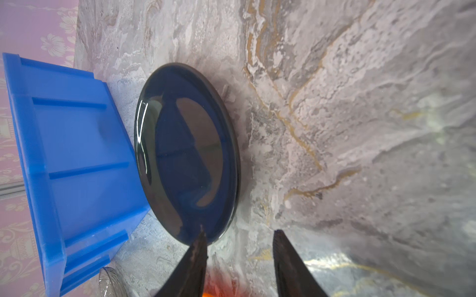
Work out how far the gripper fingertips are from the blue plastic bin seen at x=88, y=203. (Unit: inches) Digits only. 6.6
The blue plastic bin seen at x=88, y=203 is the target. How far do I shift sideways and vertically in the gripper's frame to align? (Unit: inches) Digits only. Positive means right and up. (-6.0, -1.4)
